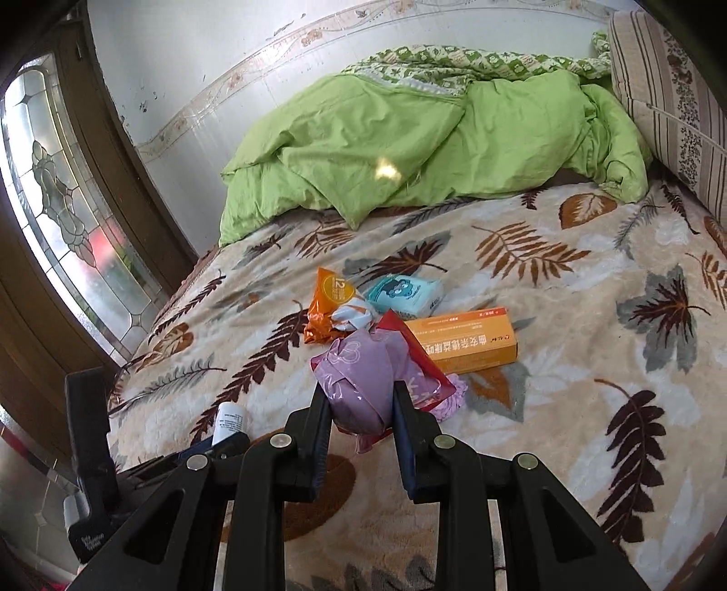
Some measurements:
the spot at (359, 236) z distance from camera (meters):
0.466
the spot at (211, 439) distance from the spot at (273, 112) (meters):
0.728
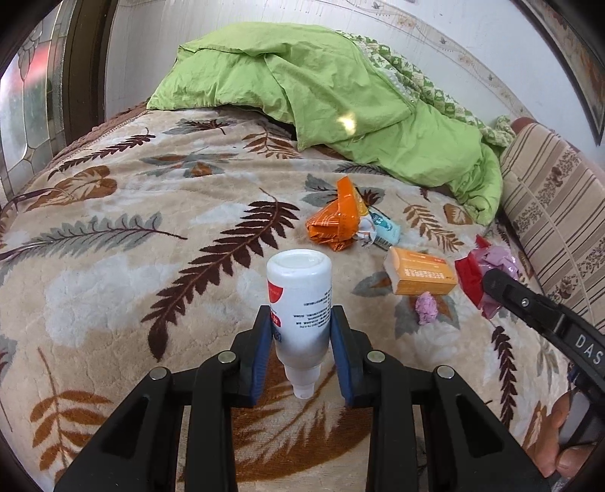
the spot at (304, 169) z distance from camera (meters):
0.391
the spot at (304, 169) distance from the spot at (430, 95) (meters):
0.591
